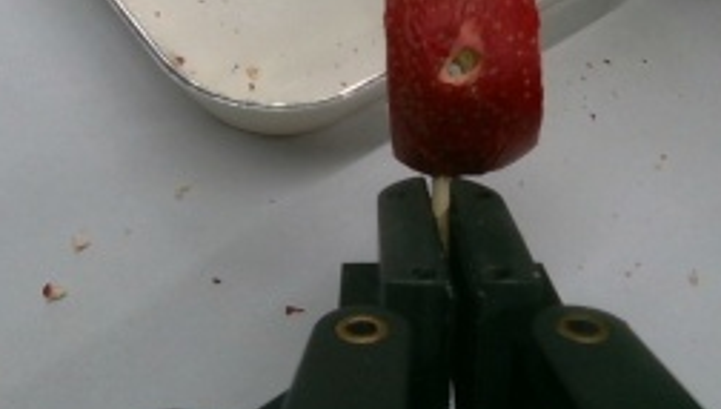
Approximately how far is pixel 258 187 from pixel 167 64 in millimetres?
32

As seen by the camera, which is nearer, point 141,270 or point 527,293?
point 527,293

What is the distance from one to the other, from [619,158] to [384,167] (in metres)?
0.060

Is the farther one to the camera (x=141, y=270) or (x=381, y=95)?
(x=381, y=95)

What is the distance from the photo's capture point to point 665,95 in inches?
6.63

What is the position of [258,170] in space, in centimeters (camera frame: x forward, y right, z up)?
(14.2, -2.3, 0.8)

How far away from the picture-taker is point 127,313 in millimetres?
122

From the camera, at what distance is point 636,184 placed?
0.151 meters

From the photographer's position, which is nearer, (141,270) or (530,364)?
(530,364)

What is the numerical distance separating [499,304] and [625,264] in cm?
8.2

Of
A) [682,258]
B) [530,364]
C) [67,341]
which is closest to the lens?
[530,364]

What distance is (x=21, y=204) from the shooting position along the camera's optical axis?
0.430 ft

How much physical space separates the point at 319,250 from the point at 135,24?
0.207 ft

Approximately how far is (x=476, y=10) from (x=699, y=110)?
0.126m

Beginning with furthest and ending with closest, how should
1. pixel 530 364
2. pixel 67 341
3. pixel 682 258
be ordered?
pixel 682 258 → pixel 67 341 → pixel 530 364

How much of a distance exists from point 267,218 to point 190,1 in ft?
0.220

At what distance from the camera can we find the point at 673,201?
0.492ft

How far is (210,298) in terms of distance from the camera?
125 mm

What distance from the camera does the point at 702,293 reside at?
0.138 meters

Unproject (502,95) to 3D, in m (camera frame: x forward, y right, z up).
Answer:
(0.072, 0.017, 0.013)

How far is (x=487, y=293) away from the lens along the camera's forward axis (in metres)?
0.071

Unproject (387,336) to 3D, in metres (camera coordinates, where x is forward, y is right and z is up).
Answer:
(0.067, 0.003, -0.014)

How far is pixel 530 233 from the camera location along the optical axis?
141 millimetres
